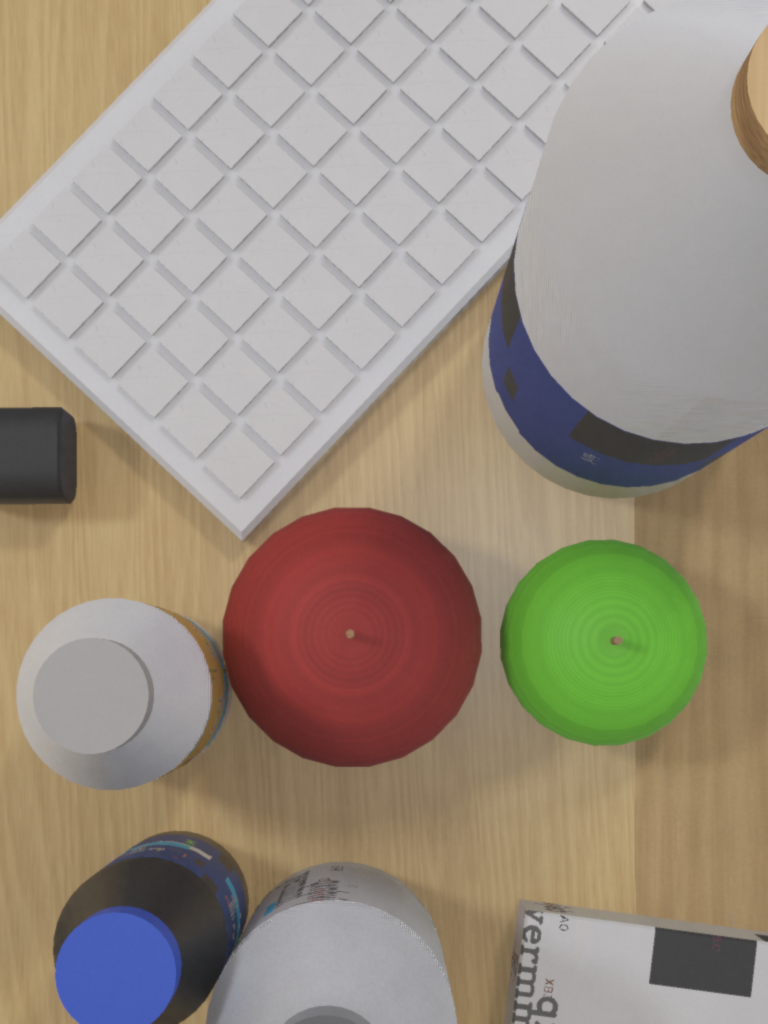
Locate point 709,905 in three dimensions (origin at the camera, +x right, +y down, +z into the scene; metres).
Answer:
(0.105, 0.127, 0.626)

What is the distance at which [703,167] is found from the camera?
0.36 meters

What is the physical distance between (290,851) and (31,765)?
0.09m

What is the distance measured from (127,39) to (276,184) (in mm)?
76

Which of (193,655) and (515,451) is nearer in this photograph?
(193,655)

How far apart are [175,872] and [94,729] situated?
0.05 meters

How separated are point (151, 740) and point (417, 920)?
0.10m

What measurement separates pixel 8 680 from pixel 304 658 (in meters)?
0.12

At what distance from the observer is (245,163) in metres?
0.63

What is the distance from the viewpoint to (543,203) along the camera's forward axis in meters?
0.41

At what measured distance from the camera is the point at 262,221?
2.064ft

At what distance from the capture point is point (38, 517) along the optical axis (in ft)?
2.09

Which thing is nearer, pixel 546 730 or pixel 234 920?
pixel 234 920

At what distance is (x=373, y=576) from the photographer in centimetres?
56.4

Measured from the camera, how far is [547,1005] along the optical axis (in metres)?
0.59

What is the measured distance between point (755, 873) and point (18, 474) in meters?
0.27

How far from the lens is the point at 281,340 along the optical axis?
62.3 cm

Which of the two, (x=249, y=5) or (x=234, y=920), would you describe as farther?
(x=249, y=5)

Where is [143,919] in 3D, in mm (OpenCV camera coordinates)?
(-60, 101, 480)

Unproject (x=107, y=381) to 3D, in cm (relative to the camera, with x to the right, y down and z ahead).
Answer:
(-8.9, -4.2, 62.5)

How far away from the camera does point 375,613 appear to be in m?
0.56
